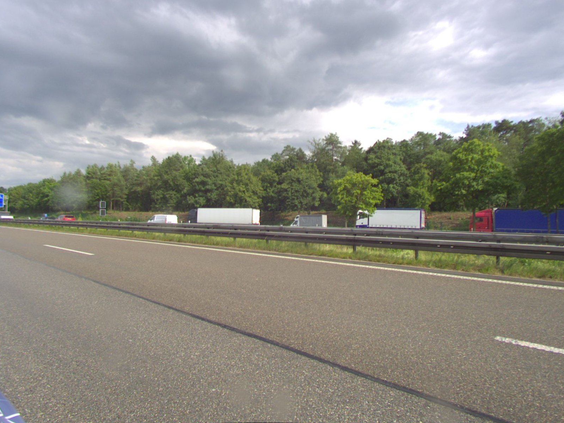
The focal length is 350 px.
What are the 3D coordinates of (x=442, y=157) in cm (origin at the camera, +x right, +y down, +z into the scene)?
(3069, -1009, 6949)

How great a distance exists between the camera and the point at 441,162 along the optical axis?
6794 cm

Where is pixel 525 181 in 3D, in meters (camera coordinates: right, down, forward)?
(22.60, -2.72, 34.07)

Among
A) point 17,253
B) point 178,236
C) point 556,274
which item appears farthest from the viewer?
point 178,236

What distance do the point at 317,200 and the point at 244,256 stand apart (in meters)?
65.0

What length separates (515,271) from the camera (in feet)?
27.4

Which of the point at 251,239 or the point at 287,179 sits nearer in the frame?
the point at 251,239

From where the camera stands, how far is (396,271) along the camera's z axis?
901cm

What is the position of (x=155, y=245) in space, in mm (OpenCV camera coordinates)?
(-6189, 1603, 16858)

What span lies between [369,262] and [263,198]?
68.5m

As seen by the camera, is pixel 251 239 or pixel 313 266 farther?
pixel 251 239

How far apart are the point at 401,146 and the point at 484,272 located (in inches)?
3042

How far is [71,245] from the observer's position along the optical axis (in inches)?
665

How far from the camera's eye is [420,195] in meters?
62.7

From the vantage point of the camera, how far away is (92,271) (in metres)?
9.08

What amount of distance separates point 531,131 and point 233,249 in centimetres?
8187

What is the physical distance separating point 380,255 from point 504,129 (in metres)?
78.1

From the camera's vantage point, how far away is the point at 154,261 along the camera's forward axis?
10.7 meters

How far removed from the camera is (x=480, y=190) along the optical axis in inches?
1326

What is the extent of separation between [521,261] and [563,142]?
2590 cm

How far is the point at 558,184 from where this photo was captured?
3455 cm

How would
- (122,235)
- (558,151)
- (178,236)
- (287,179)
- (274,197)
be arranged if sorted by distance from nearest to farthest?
(178,236) < (122,235) < (558,151) < (287,179) < (274,197)

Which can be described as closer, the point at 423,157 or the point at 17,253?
the point at 17,253
